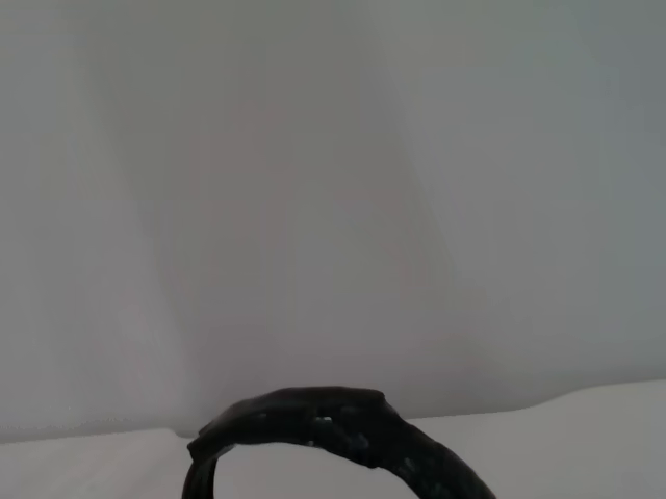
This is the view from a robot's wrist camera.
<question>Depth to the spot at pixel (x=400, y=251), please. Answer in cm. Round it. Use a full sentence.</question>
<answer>Seen from the camera, the spot at pixel (x=400, y=251) lies at a depth of 47 centimeters.</answer>
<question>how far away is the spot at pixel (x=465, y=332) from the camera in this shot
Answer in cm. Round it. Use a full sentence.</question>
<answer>The range from the camera to the spot at pixel (x=465, y=332) is 47 centimeters.</answer>
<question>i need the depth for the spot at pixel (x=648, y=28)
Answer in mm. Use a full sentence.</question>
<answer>From where the picture was taken, the spot at pixel (x=648, y=28) is about 359 millimeters away.</answer>
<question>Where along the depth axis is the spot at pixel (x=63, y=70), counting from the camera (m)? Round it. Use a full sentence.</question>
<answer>The distance between the lens and the spot at pixel (x=63, y=70) is 0.53 meters.</answer>
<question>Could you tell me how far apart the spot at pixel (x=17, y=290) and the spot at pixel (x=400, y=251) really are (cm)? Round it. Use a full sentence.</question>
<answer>Measured in 3D, the distance from the spot at pixel (x=17, y=290) to the spot at pixel (x=400, y=251) is 41 centimeters.</answer>
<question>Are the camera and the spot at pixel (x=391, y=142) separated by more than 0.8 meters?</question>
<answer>No</answer>
